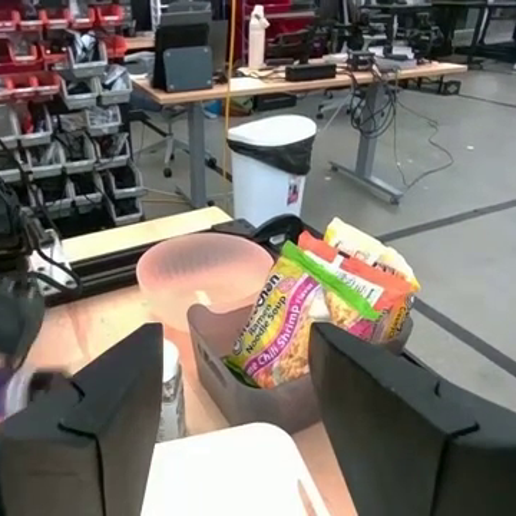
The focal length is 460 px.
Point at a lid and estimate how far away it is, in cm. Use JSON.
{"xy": [275, 131], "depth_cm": 219.4}
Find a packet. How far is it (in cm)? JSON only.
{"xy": [268, 357], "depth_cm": 45.0}
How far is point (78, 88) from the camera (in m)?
2.040
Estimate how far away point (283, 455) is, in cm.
34.0
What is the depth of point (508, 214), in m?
2.676
